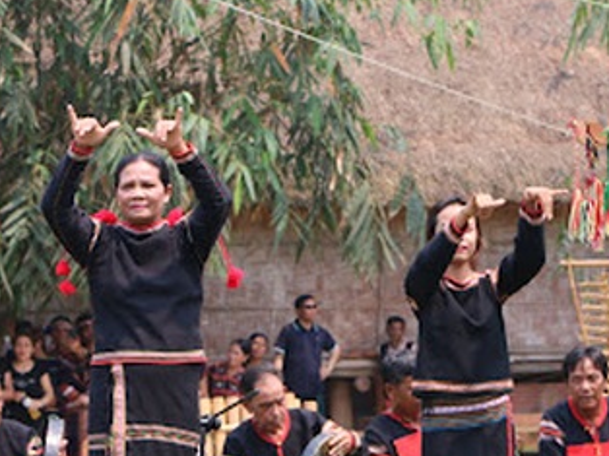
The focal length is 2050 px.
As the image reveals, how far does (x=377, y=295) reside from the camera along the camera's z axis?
1962cm

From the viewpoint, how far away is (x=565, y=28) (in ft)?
73.9

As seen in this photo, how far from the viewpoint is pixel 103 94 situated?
1559 cm

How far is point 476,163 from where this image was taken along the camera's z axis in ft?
64.6

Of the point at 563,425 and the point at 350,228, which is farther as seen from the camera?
the point at 350,228

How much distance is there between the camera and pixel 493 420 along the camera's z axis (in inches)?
328

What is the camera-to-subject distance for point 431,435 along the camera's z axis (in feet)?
27.5

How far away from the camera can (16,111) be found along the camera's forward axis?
50.0ft

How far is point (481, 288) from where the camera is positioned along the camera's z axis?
8.40 meters

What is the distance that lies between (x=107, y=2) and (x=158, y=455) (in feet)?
24.2

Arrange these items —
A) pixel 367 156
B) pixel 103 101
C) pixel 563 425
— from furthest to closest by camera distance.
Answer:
pixel 367 156 → pixel 103 101 → pixel 563 425

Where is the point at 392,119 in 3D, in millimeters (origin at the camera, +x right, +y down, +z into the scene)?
(888, -1093, 20617)

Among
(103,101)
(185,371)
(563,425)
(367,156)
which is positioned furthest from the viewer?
(367,156)

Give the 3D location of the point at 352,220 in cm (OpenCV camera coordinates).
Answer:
(38, -6, 1657)

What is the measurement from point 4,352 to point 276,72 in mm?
3297

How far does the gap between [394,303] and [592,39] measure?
13.9 feet

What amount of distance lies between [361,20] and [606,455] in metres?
12.3

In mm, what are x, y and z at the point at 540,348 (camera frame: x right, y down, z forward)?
(2285, 1166, 19845)

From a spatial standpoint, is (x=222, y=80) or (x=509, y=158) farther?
(x=509, y=158)

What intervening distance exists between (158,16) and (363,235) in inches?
100

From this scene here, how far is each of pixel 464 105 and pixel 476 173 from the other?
152 cm

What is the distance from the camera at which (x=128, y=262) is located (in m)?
8.03

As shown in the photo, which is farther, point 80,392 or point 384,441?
point 80,392
